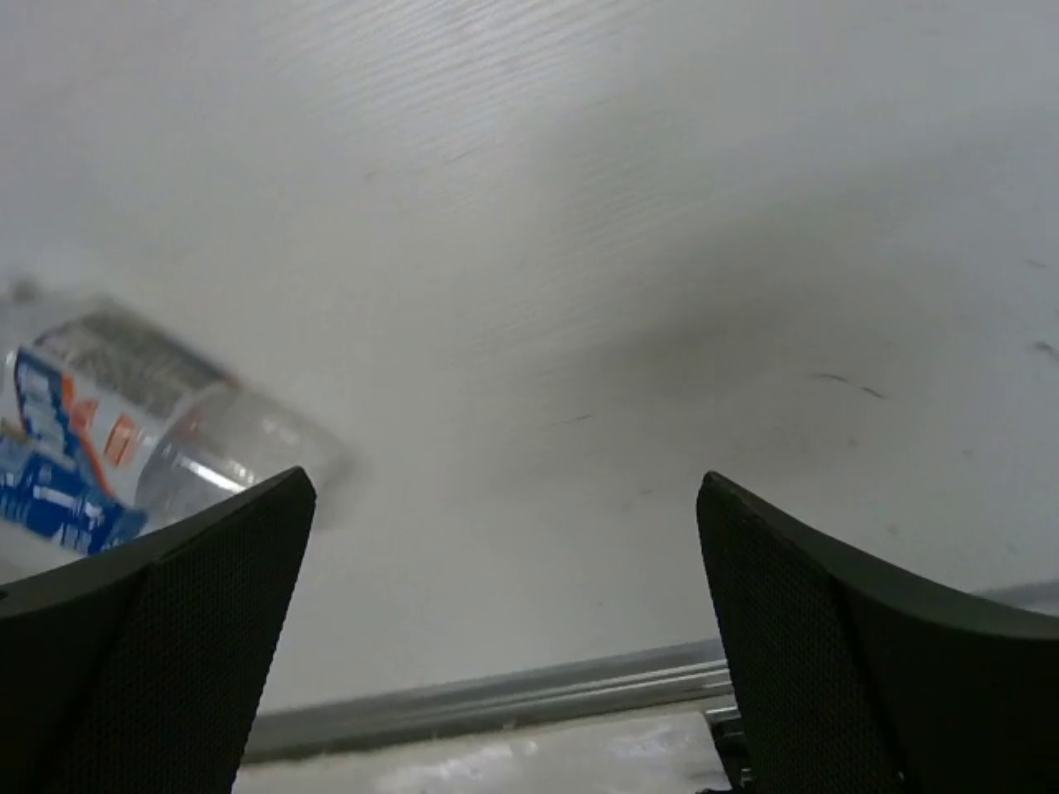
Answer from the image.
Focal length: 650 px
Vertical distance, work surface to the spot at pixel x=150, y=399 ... 5cm
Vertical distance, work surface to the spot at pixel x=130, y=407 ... 5cm
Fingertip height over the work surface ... 16cm
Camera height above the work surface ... 29cm
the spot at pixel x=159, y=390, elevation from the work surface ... 4cm
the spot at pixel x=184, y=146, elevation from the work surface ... 0cm
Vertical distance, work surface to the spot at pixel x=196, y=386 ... 2cm
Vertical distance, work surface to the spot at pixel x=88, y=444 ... 6cm
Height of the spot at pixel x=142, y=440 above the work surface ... 6cm
